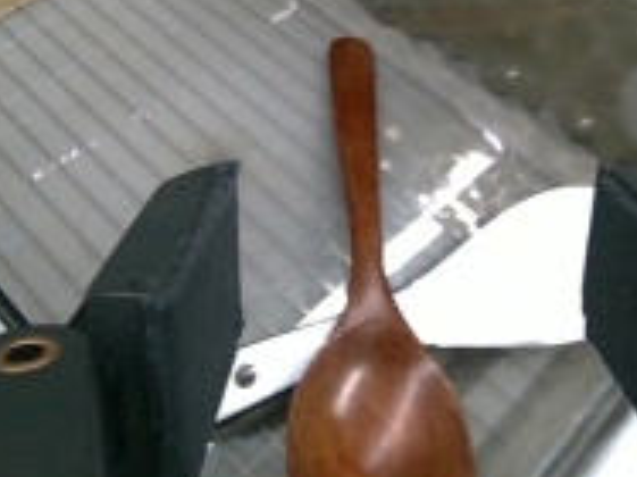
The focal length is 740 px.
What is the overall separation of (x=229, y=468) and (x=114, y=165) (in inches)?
4.05

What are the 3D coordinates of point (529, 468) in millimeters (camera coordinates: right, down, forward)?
(54, 58, 191)

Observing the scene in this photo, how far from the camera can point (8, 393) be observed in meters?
0.06

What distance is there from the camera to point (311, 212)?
0.754 ft

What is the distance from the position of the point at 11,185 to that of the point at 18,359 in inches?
7.11

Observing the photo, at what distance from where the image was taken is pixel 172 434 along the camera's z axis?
0.08 meters

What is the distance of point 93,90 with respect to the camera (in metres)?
0.25

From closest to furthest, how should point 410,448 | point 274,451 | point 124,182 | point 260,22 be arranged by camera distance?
1. point 410,448
2. point 274,451
3. point 124,182
4. point 260,22

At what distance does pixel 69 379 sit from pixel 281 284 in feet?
0.50

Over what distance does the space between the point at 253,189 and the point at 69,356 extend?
16.7 centimetres

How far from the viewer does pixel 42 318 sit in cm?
21.3

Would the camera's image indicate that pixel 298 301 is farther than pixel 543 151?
No

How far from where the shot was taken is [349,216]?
0.718ft

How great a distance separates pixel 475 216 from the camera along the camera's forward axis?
0.754 ft

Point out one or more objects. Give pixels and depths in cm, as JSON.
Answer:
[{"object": "brown wooden spoon", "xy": [379, 444], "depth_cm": 15.9}, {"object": "white spoon", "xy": [505, 277], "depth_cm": 20.1}]

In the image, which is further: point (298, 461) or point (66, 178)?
point (66, 178)

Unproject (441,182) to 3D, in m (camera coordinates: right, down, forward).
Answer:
(0.040, -0.018, 0.236)

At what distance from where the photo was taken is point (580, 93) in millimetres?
214
